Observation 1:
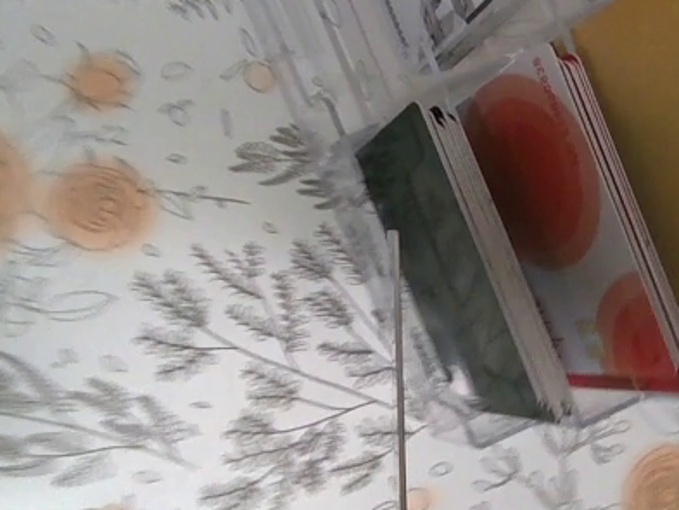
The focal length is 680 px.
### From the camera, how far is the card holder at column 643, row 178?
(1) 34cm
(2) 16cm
(2)

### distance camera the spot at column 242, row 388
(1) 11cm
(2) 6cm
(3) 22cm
(3)

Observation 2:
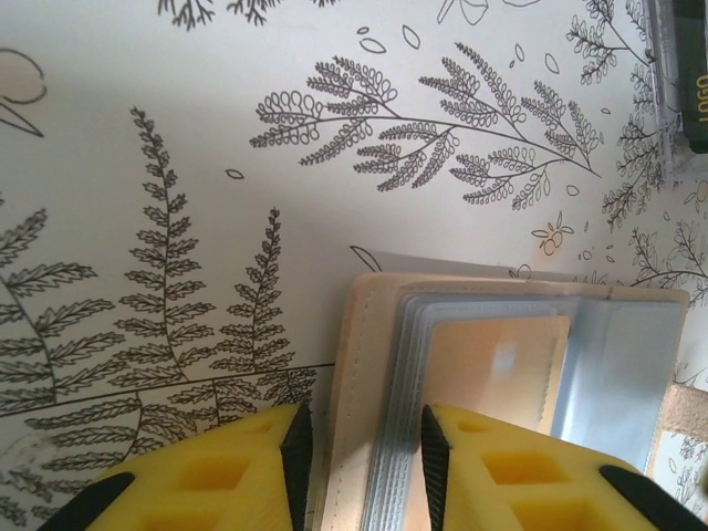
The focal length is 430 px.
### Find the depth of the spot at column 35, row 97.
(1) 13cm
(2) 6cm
(2)

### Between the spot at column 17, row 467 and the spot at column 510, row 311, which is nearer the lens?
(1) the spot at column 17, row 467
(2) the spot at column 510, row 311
(1)

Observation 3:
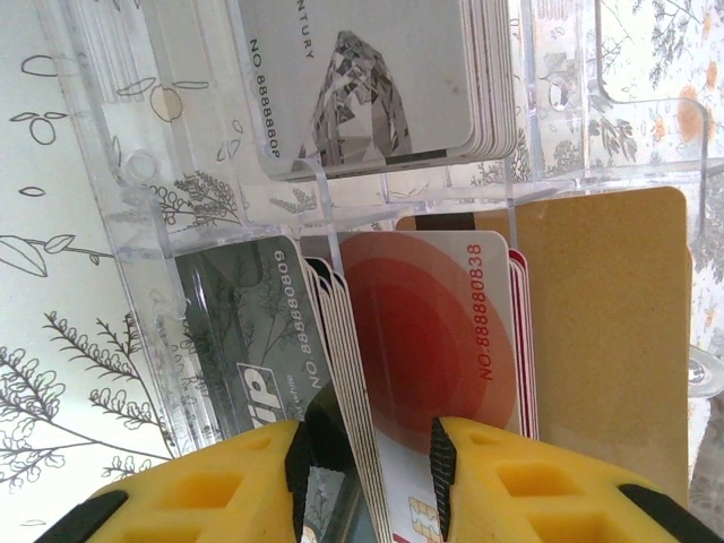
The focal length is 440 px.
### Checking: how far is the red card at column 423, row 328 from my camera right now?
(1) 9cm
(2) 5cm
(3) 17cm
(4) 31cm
(1)

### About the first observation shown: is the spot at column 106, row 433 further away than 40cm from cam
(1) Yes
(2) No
(2)

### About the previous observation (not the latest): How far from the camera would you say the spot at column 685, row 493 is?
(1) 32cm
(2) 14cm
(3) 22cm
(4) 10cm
(3)

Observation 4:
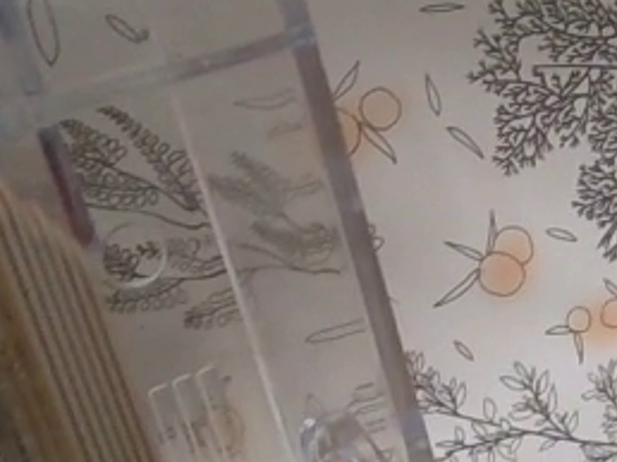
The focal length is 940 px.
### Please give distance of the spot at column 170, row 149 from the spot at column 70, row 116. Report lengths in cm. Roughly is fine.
2cm

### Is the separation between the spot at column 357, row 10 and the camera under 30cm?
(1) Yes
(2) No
(1)

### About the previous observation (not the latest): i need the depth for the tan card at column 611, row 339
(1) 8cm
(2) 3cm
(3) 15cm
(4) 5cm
(1)

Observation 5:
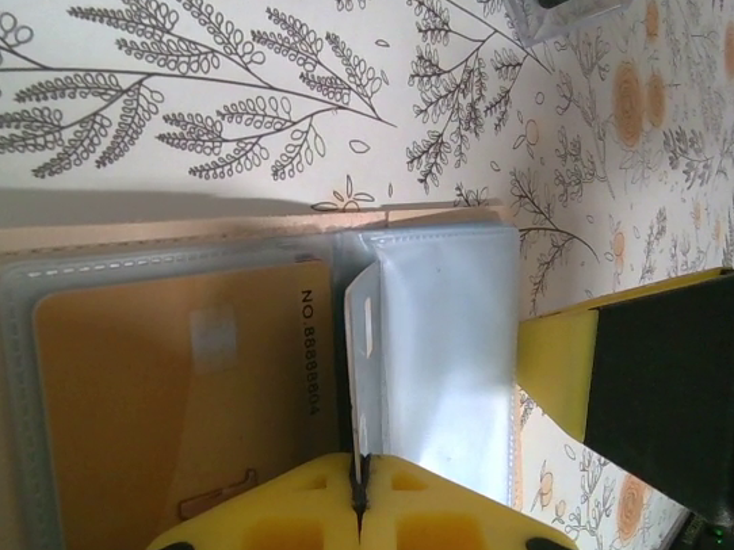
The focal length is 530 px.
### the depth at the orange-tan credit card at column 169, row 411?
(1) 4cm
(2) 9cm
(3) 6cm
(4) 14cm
(2)

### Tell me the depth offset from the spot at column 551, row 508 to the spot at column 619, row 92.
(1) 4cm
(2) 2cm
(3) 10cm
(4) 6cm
(1)

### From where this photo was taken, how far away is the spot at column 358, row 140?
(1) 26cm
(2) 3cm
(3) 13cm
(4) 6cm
(3)

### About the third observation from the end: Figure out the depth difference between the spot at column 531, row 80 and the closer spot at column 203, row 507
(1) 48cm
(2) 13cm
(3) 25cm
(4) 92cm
(2)

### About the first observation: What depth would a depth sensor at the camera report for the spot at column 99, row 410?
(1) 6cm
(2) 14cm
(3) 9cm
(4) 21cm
(4)

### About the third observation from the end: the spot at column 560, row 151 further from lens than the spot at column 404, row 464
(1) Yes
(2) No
(1)

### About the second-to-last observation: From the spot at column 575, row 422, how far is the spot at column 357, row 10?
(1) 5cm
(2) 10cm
(2)

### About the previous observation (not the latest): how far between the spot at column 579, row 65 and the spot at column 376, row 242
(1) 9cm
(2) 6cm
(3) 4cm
(2)

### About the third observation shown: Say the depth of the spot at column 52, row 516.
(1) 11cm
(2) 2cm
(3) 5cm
(1)

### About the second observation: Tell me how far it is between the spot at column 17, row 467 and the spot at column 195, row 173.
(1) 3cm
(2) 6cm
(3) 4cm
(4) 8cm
(2)

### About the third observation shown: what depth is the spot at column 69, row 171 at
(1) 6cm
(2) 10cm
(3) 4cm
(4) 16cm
(2)

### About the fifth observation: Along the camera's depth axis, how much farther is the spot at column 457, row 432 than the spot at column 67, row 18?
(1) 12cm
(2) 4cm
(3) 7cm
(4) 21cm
(3)

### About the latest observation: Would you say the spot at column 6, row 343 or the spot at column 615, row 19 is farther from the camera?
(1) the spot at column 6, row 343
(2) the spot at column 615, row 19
(2)

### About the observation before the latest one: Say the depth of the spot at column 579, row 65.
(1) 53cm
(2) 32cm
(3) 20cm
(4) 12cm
(3)

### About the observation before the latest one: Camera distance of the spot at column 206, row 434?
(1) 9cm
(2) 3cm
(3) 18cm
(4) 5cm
(3)

